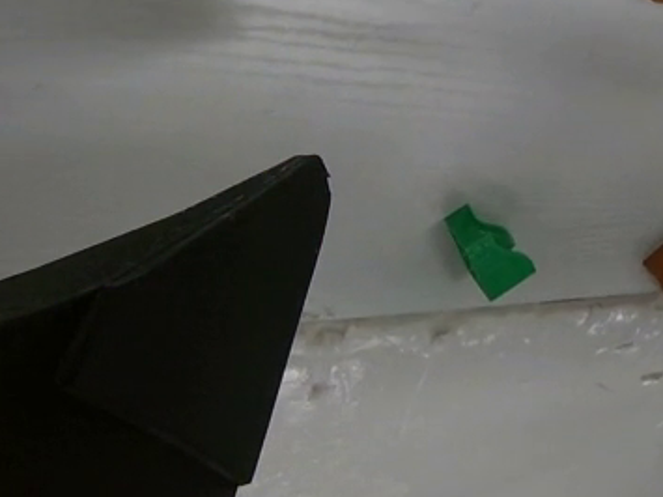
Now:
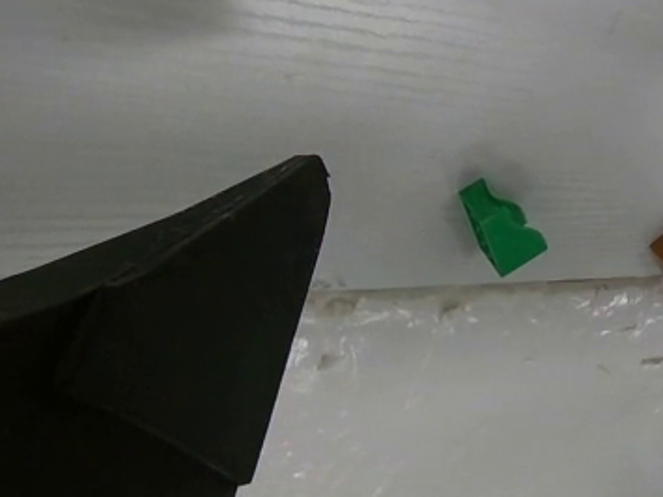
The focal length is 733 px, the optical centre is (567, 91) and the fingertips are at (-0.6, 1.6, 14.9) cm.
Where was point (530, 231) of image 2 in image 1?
[518, 254]
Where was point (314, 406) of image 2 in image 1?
[308, 436]
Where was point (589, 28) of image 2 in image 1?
[568, 51]
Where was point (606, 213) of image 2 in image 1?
[595, 233]
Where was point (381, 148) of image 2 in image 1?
[364, 177]
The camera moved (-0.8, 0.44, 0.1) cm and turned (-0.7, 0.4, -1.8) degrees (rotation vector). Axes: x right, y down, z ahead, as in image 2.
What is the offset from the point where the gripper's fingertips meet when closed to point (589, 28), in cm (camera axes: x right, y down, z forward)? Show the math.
Same point in image 1: (568, 51)
Lens distortion: small
With the camera's turn undone = (568, 51) rotated by (0.7, -0.4, 1.8) degrees = (564, 42)
Disparity in x = 564 - 589 = -25 px
Pixels from centre = 564 - 567 = -3 px
Depth = (focal length × move right - pixels from centre × move ahead) / disparity = (733 × (-0.8) - (-3) × 0.1) / (-25) = (-586.4 - (-0.3)) / (-25) = -586.1 / (-25) = 23.4 cm
Right of the camera = (x - centre x) × depth / focal length = (589 - 567) × 23.4 / 733 = 0.7 cm
Down from the camera = (y - centre y) × depth / focal length = (28 - 91) × 23.4 / 733 = -2.0 cm
Offset = (right, down, depth) - fingertips = (0.7, -2.0, 23.4) - (-0.6, 1.6, 14.9) = (1.3, -3.6, 8.5) cm
Is that point where the fingertips would close? no
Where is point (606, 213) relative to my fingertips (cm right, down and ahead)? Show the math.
Same point in image 1: (595, 233)
Lens distortion: small
With the camera's turn undone = (595, 233) rotated by (0.7, -0.4, 1.8) degrees = (585, 224)
Disparity in x = 585 - 606 = -21 px
Pixels from centre = 585 - 567 = 18 px
Depth = (focal length × move right - pixels from centre × move ahead) / disparity = (733 × (-0.8) - 18 × 0.1) / (-21) = (-586.4 - 1.8) / (-21) = -588.2 / (-21) = 28.0 cm
Right of the camera = (x - centre x) × depth / focal length = (606 - 567) × 28.0 / 733 = 1.5 cm
Down from the camera = (y - centre y) × depth / focal length = (213 - 91) × 28.0 / 733 = 4.7 cm
Offset = (right, down, depth) - fingertips = (1.5, 4.7, 28.0) - (-0.6, 1.6, 14.9) = (2.1, 3.1, 13.1) cm
Is that point where the fingertips would close? no
